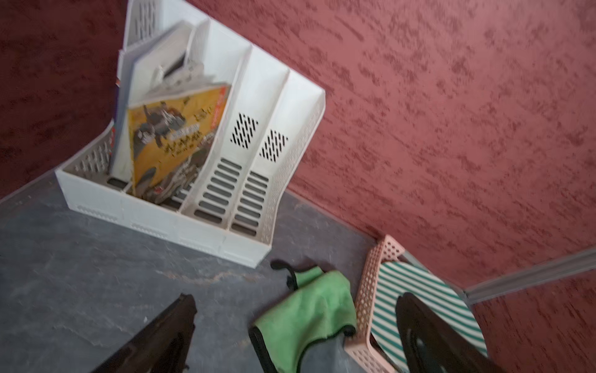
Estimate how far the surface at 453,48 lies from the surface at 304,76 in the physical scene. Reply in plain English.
roughly 0.26 metres
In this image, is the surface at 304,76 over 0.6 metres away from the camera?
nope
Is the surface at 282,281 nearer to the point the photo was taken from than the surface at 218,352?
nope
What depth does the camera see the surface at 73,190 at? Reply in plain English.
Roughly 0.31 metres from the viewpoint.
